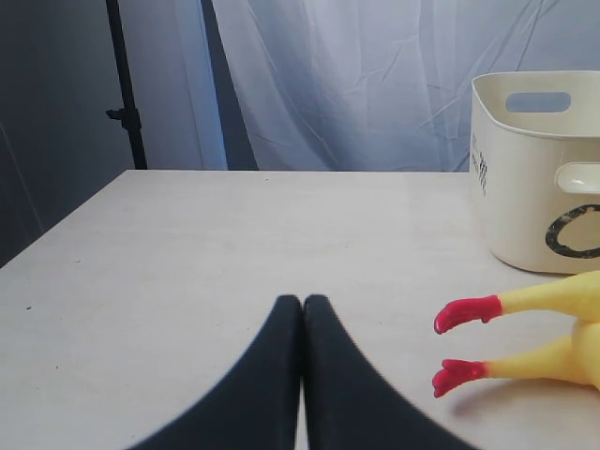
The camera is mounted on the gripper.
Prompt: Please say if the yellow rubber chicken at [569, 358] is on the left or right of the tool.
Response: Right.

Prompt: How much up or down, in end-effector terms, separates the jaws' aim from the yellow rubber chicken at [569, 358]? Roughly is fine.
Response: 14cm down.

